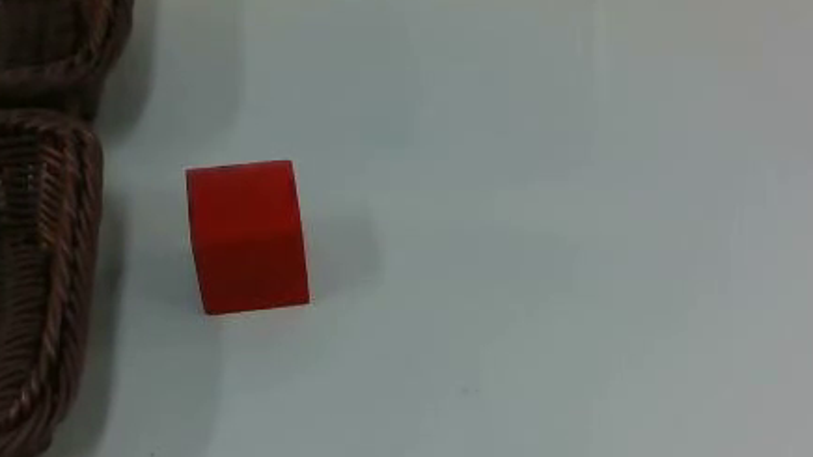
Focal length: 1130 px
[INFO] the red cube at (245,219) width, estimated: 4.7 centimeters
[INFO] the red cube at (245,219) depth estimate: 49.5 centimeters
